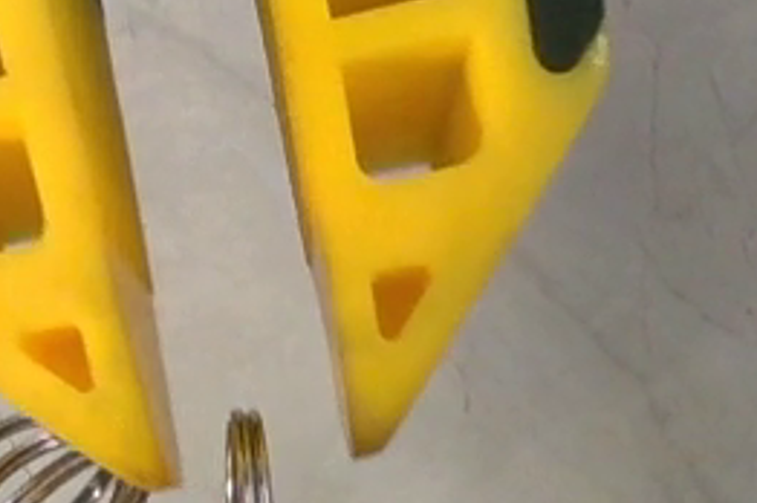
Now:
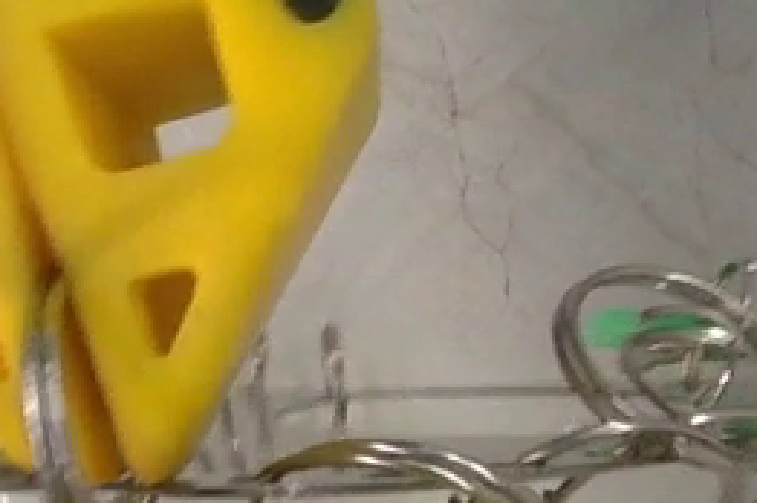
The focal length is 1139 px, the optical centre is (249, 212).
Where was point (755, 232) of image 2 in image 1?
[693, 363]
